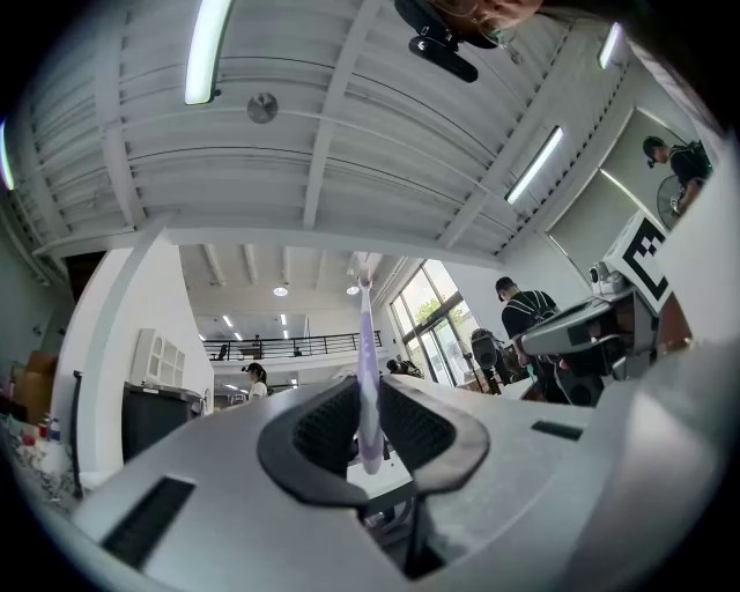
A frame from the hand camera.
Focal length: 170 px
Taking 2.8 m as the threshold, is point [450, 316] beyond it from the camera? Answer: Yes.
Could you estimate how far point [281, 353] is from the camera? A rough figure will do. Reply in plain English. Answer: The estimated depth of point [281, 353] from the camera is 6.0 m.
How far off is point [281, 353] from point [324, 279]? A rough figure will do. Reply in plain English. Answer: The real-world distance between point [324, 279] and point [281, 353] is approximately 3.5 m.
